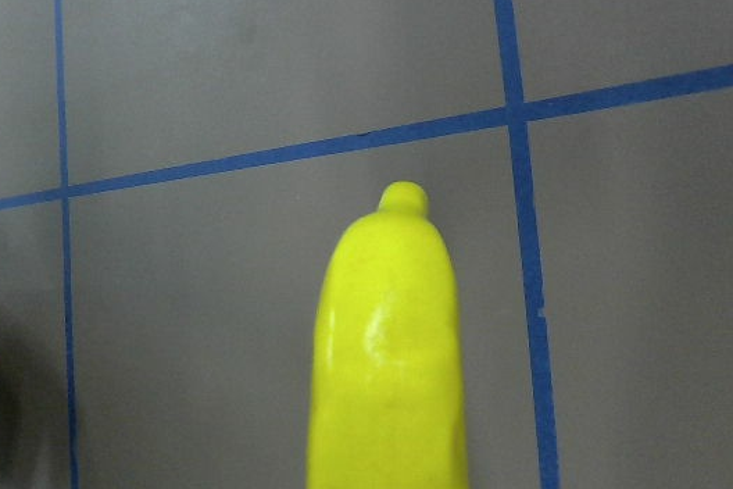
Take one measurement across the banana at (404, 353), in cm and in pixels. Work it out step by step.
Physical span: about 3.2 cm
Opposite edges: (314, 353), (460, 353)
Span in pixels = 460 - 314 = 146 px
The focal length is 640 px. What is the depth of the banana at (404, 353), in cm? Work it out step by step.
Depth = focal length * physical span / span in pixels = 640 * 3.2 / 146 = 14.0 cm
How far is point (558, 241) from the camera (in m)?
0.32
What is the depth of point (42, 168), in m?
0.58
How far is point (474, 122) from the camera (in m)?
0.35
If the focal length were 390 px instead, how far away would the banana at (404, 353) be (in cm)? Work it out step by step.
Depth = focal length * physical span / span in pixels = 390 * 3.2 / 146 = 8.5 cm
